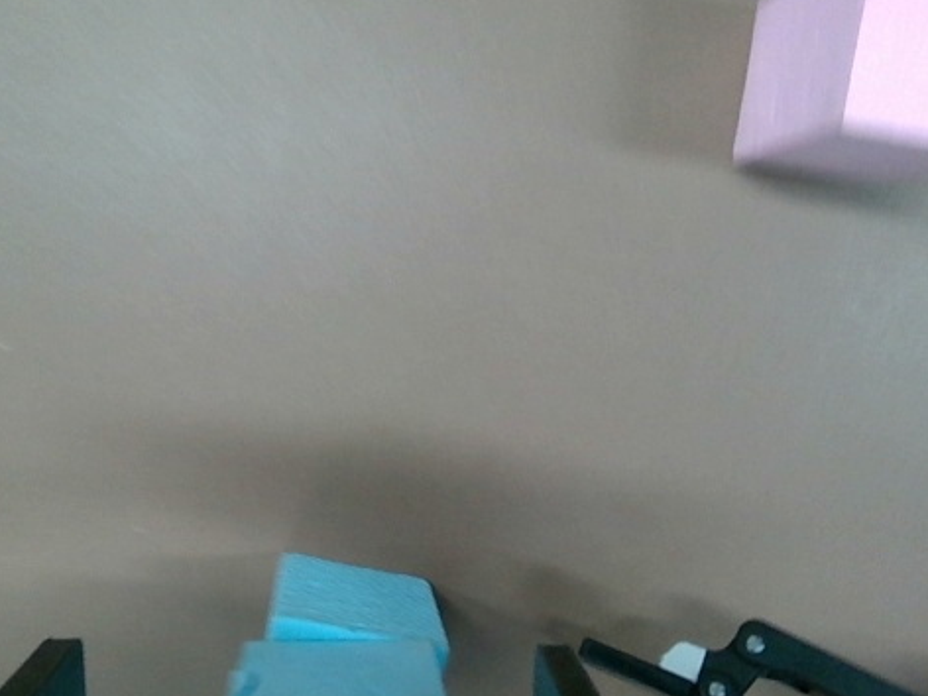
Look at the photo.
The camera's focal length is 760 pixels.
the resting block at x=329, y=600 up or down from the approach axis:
down
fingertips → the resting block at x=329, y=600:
10.5 cm
